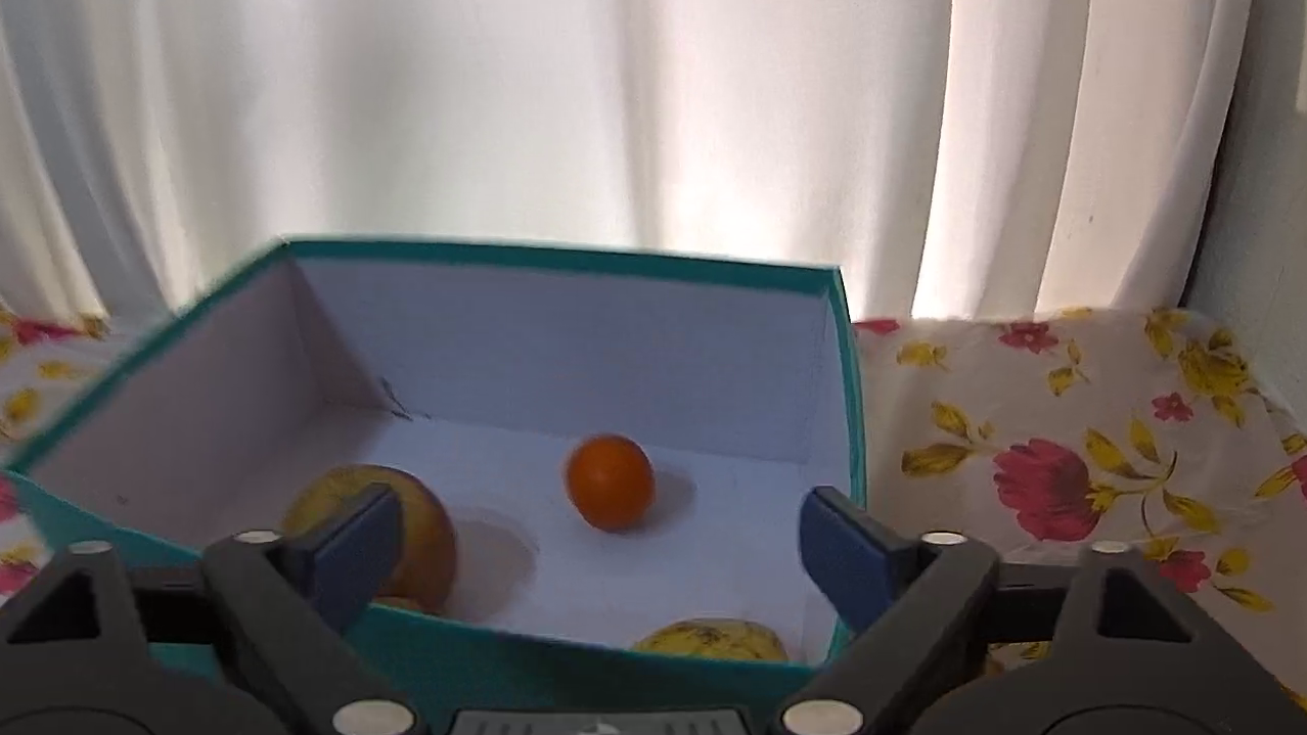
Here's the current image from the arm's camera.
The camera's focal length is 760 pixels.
From where the picture was taken, the large yellow-green speckled fruit at pixel 424,571 is about 27 centimeters away.
From the viewpoint of this photo, the small orange at pixel 606,474 is 32 centimeters away.
Edge to edge, the small orange at pixel 606,474 spans 4 centimeters.
